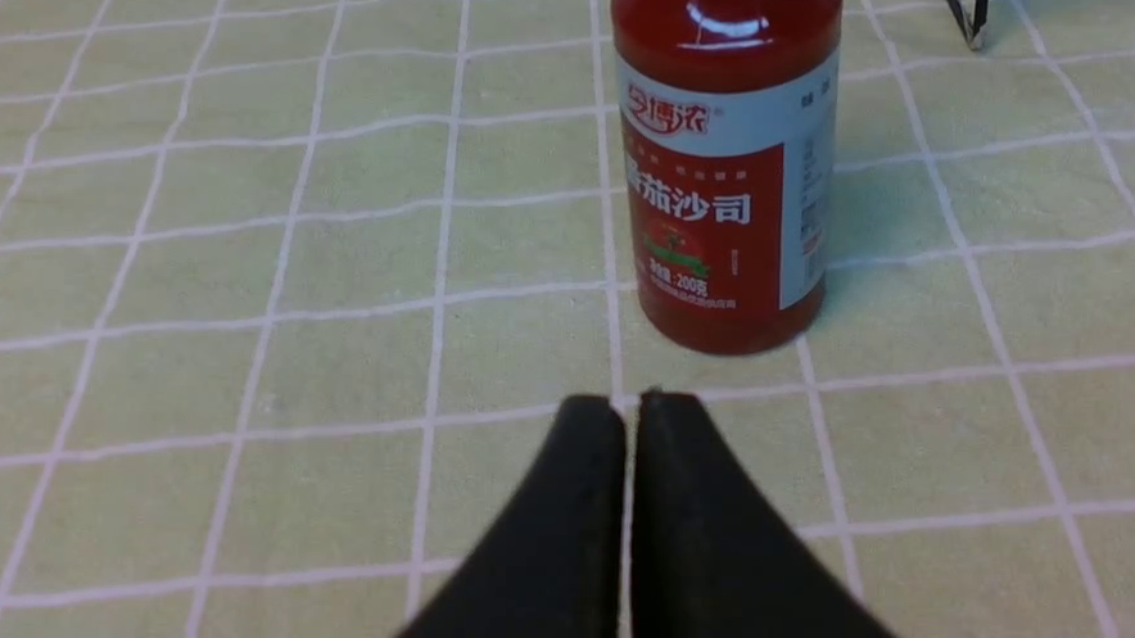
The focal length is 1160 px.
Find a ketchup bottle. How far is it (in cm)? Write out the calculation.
Location: (727, 4)
Edge pixels: (614, 34), (839, 34)
Apparent size = 839 - 614 = 225 px
Actual size: about 4.7 cm
Depth = focal length * actual size / apparent size = 1160 * 4.7 / 225 = 24.2 cm
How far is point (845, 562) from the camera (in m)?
0.251
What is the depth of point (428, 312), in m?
0.316
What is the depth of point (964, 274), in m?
0.307
